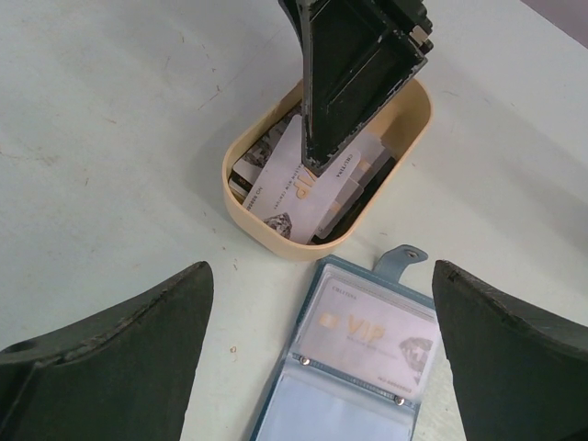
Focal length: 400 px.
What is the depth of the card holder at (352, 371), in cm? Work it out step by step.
Physical size ≈ 9.7 cm
Edge pixels: (293, 331), (428, 371)
Apparent size = √((428 - 293)² + (371 - 331)²) = 141 px
Depth = focal length × physical size / apparent size = 400 × 9.7 / 141 = 27.5 cm
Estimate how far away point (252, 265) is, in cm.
28.6
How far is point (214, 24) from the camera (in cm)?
35.8
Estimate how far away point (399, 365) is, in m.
0.268
